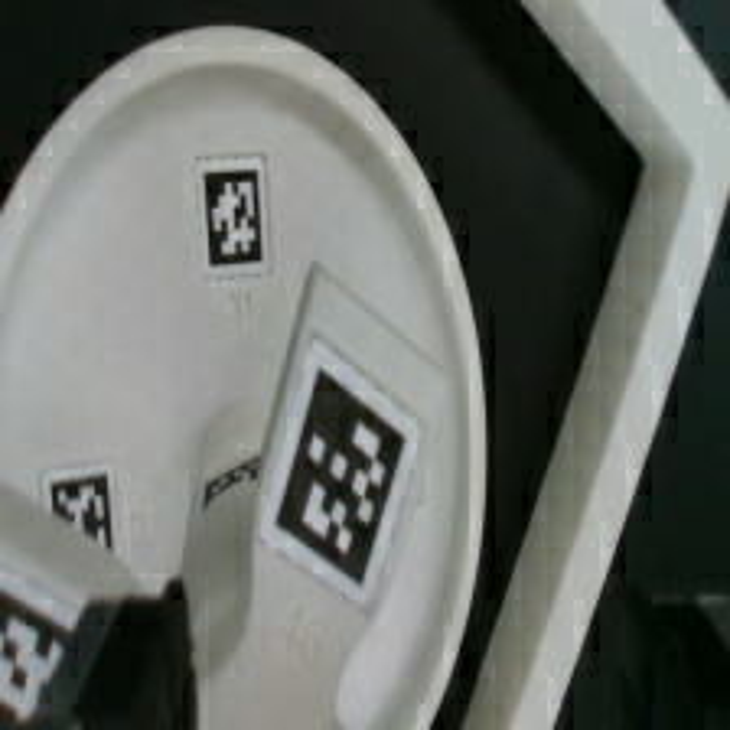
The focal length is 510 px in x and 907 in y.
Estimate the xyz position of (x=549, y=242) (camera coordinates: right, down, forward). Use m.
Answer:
(0.082, -0.030, 0.235)

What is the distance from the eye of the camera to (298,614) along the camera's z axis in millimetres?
104

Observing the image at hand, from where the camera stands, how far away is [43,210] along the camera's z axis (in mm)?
182

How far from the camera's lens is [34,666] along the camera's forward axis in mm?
96

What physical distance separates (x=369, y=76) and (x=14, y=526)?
15.4 centimetres

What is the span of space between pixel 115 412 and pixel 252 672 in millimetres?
121

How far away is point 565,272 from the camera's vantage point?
239 mm

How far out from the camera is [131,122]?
18.6 cm

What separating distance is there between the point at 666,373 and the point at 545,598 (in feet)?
0.245

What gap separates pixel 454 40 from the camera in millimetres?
214

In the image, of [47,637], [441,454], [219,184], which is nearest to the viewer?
[47,637]

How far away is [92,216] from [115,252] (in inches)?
0.40

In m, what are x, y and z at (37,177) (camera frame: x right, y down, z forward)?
(-0.114, -0.035, 0.177)

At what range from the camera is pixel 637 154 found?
23.8cm

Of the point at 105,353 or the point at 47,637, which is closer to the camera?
the point at 47,637

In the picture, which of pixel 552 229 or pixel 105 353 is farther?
pixel 552 229

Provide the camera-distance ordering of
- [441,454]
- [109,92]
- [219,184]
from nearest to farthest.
[109,92] < [219,184] < [441,454]

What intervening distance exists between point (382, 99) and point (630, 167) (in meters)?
0.119

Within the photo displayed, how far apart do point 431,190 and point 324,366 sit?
0.133 m

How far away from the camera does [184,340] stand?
7.88 inches

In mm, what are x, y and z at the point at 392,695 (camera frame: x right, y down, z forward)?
(10, 87, 236)

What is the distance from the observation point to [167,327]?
19.8cm

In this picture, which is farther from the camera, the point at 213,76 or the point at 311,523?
the point at 213,76
